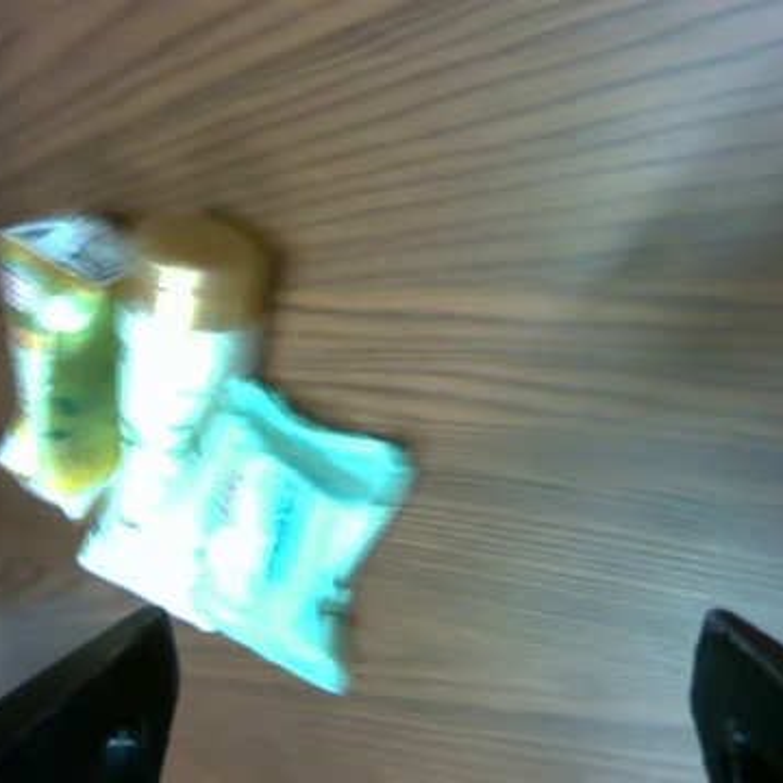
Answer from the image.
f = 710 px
<question>What left-right shift would put the TCP in line with the packet at x=61, y=253? Write numbers in words.</question>
<answer>Left by one hundred forty-four millimetres.</answer>
<question>How far in front of the tool tip does the packet at x=61, y=253 sit along the approach axis, ignoring sideways offset? Write numbers in words.</question>
<answer>One hundred ninety-six millimetres.</answer>
